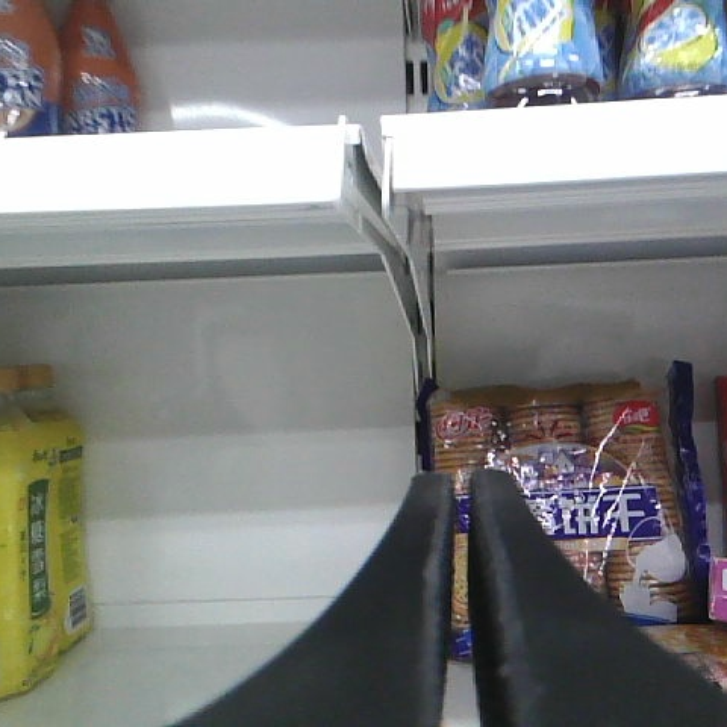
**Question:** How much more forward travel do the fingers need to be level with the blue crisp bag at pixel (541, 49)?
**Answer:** Approx. 28.6 centimetres.

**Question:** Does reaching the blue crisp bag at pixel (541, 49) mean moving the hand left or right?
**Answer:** The blue crisp bag at pixel (541, 49)? right.

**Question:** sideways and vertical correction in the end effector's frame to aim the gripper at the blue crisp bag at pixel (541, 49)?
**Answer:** Move the gripper 4.4 centimetres right and 7.1 centimetres up.

